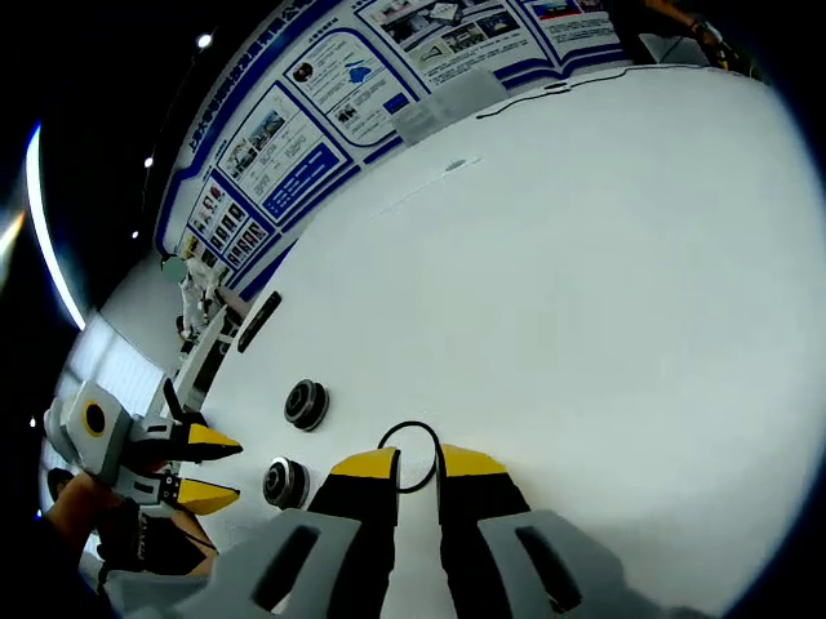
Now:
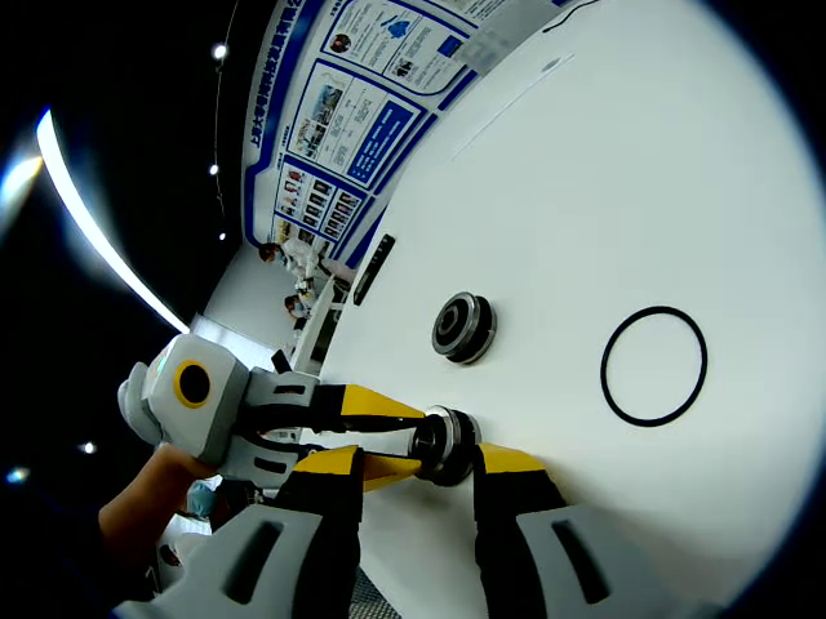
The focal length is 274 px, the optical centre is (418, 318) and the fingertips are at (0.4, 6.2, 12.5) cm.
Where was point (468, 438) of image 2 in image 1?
[298, 482]
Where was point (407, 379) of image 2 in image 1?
[266, 432]
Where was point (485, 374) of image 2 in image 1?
[317, 440]
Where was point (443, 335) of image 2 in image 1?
[290, 409]
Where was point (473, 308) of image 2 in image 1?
[311, 393]
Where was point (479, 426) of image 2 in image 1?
[309, 475]
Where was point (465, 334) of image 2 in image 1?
[304, 411]
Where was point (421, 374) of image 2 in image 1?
[276, 430]
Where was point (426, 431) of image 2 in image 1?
[272, 472]
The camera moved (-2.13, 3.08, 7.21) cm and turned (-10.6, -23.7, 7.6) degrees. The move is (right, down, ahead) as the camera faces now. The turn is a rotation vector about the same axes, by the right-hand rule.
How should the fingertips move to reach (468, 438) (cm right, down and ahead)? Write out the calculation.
Same point in image 1: (298, 482)
Lens distortion: too large to triangulate
Estimated depth ~ 12.4 cm
Right of the camera ~ 2.4 cm
Down from the camera ~ 5.9 cm
From the fingertips = (right, down, depth) - fingertips = (2.4, 5.9, 12.4) - (0.4, 6.2, 12.5) = (2.0, -0.3, -0.1) cm
Between the fingers? maybe
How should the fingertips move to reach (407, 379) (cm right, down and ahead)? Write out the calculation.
Same point in image 1: (266, 432)
Lens distortion: too large to triangulate
Estimated depth ~ 22.7 cm
Right of the camera = (x - centre x) * depth / focal length = (407 - 418) * 22.7 / 274 = -0.9 cm
Down from the camera = (y - centre y) * depth / focal length = (379 - 318) * 22.7 / 274 = 5.1 cm
From the fingertips = (right, down, depth) - fingertips = (-0.9, 5.1, 22.7) - (0.4, 6.2, 12.5) = (-1.3, -1.1, 10.2) cm
Between the fingers? no
